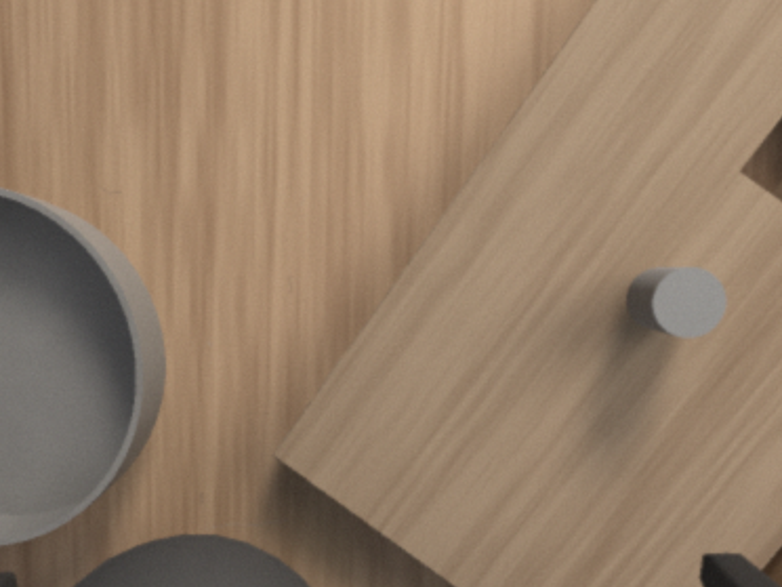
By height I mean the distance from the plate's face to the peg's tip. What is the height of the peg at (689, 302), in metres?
0.019 meters
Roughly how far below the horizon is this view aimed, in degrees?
86 deg
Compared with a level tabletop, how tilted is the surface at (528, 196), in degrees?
0 deg
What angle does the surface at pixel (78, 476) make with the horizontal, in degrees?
0 deg
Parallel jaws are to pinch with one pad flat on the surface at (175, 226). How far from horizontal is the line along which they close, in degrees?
90 deg
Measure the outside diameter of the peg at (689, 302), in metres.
0.013 meters
